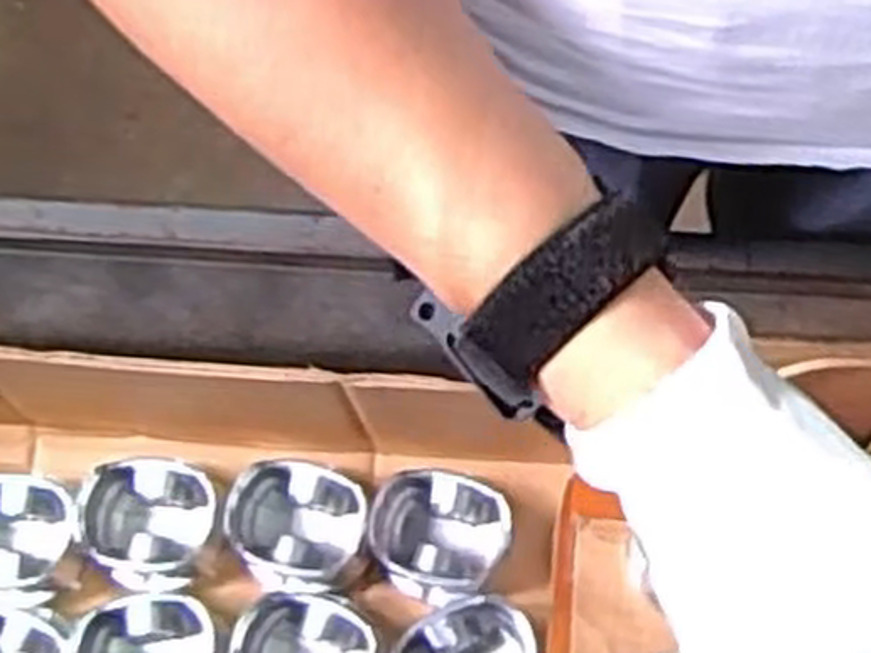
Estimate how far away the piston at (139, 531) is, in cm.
71.3
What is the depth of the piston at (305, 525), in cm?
71.6
